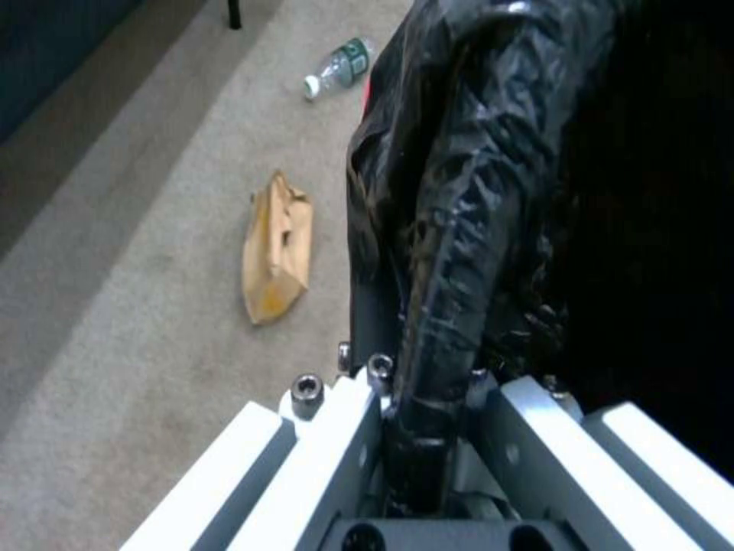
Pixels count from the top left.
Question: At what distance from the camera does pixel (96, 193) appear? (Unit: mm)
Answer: approximately 596 millimetres

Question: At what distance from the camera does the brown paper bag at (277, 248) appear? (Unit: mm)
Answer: approximately 531 millimetres

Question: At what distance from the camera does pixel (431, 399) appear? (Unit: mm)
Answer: approximately 81 millimetres

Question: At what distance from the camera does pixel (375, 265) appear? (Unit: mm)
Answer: approximately 118 millimetres

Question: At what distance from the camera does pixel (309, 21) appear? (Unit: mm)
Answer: approximately 888 millimetres

